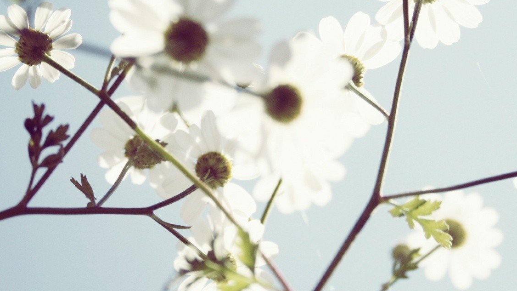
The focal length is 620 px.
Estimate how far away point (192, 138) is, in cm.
11.7
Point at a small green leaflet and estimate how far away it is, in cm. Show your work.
Location: (424, 223)
Edge pixels: (389, 202), (451, 240)
Size in the image = √((451 − 389)² + (240 − 202)²) = 73 px
Physical size ≈ 1.2 cm
Depth = focal length × physical size / size in the image = 620 × 1.2 / 73 = 10.2 cm
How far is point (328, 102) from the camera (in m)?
0.083
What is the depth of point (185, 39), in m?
0.075
